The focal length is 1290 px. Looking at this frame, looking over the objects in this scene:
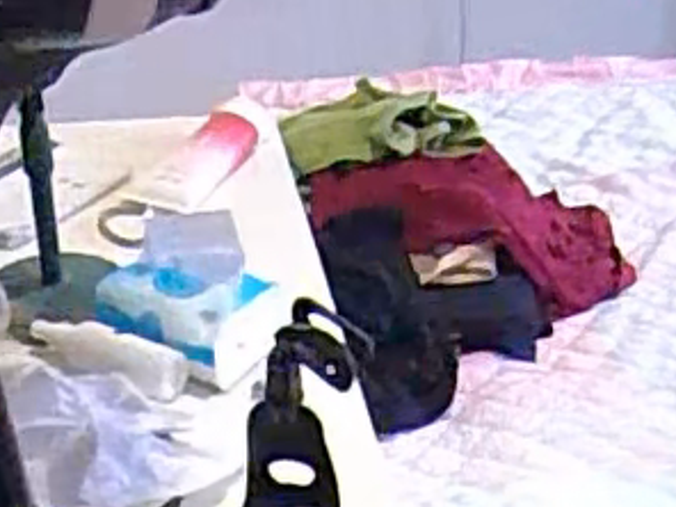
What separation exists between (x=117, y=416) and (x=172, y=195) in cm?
36.2

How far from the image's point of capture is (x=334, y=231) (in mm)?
1477

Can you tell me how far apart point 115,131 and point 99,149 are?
31mm

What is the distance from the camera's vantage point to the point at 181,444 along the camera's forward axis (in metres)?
0.889

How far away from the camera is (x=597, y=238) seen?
162.1cm

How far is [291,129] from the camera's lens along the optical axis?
1627 millimetres

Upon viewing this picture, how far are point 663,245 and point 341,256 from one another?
1.605 ft

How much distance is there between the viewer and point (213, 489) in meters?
0.877

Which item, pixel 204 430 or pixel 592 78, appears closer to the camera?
pixel 204 430

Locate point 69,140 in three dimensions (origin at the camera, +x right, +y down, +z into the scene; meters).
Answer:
(-0.275, -0.116, 1.343)

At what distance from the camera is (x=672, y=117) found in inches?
77.93

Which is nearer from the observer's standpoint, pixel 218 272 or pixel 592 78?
pixel 218 272

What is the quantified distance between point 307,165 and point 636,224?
1.537 feet

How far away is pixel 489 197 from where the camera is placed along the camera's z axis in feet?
4.950

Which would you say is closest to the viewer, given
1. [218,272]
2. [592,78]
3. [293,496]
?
[293,496]

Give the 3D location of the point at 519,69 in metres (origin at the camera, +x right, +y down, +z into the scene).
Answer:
(0.297, -0.300, 2.099)

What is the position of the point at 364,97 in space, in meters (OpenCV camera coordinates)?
(0.035, -0.204, 1.685)

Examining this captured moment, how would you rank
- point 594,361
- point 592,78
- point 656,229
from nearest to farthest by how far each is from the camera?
point 594,361 < point 656,229 < point 592,78

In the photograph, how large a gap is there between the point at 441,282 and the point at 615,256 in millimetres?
270

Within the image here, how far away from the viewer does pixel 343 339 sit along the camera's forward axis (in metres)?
0.710

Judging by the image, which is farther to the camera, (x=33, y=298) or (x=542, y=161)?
(x=542, y=161)

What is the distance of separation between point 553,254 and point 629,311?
0.115 meters

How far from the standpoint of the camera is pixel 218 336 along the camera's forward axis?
970 millimetres
